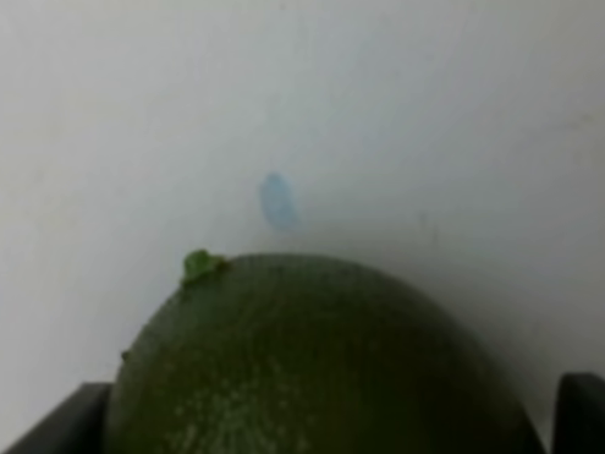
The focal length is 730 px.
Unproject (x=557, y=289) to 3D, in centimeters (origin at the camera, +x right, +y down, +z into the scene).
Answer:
(4.7, 1.2, 13.7)

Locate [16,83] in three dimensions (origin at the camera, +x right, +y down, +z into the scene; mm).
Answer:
(-51, -25, 133)

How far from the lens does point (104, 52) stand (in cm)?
13.1

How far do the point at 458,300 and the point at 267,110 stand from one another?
0.050 metres

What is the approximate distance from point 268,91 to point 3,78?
0.155 ft

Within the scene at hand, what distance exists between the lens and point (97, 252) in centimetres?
13.9

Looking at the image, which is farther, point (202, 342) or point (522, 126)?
point (522, 126)

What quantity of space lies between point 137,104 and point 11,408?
0.215 feet

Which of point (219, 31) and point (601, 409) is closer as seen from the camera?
point (601, 409)

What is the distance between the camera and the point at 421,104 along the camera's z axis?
130mm

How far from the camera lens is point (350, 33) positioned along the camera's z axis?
0.421 feet

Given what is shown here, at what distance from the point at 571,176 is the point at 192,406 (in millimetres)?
80

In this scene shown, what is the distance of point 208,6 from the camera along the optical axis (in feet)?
0.422

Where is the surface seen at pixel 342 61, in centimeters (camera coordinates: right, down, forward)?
(0.7, -2.9, 13.0)

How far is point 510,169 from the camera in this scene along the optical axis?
0.434 ft

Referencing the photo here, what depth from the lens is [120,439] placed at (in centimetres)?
9.8

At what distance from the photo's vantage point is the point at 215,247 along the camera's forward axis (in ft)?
0.452

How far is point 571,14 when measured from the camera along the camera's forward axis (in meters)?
0.126

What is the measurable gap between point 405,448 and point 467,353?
0.021 meters

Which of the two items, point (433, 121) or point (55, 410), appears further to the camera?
point (433, 121)

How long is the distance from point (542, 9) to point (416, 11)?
0.021 meters
